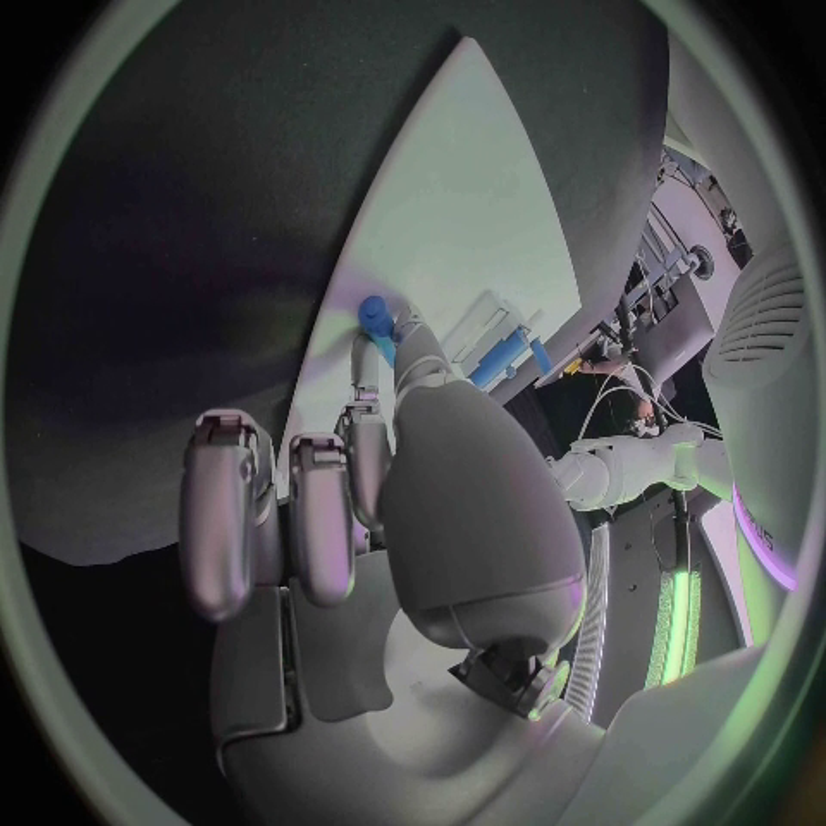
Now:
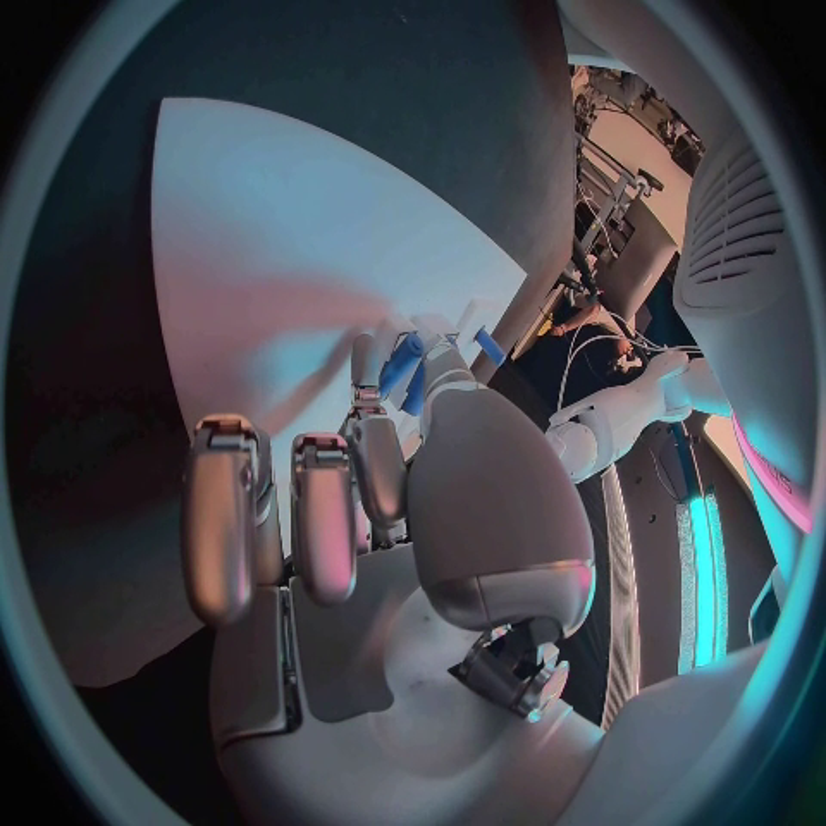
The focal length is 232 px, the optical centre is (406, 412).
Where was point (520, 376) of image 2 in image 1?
[537, 406]
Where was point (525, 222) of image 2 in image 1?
[595, 261]
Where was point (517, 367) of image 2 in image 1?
[536, 397]
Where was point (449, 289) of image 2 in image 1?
[532, 291]
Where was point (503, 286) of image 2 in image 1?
[562, 308]
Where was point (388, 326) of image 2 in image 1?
[490, 298]
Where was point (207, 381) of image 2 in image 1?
[367, 263]
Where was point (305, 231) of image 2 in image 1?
[485, 193]
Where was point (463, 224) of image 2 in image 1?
[560, 243]
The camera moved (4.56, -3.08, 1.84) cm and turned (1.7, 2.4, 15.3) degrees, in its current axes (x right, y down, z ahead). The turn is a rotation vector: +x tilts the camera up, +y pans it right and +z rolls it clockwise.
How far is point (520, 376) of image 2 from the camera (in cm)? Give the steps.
Same point in image 1: (537, 406)
Lens distortion: too large to triangulate
Depth ≈ 243.8 cm
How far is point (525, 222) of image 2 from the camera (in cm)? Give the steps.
Same point in image 1: (595, 261)
Lens distortion: too large to triangulate
Depth ≈ 19.0 cm
